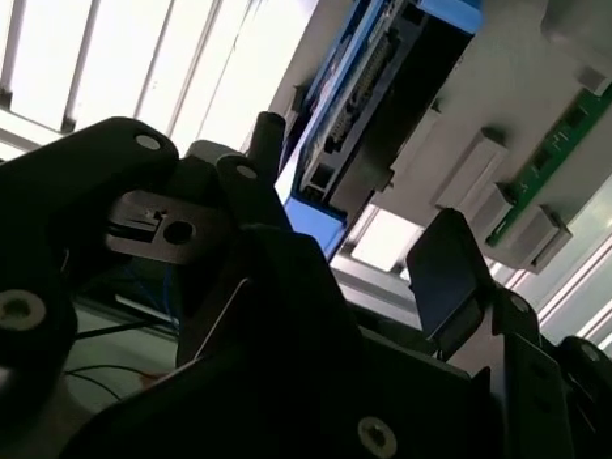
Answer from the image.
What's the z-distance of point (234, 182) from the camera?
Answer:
approximately 11.0 cm
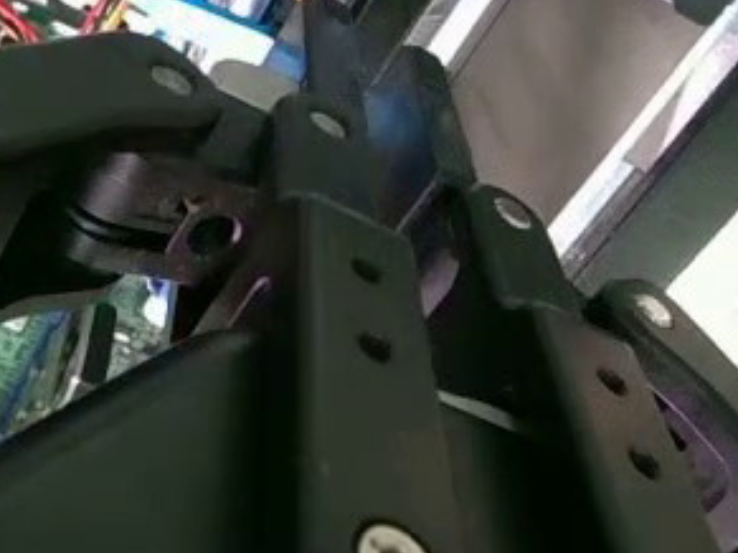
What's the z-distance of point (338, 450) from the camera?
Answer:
approximately 7.3 cm
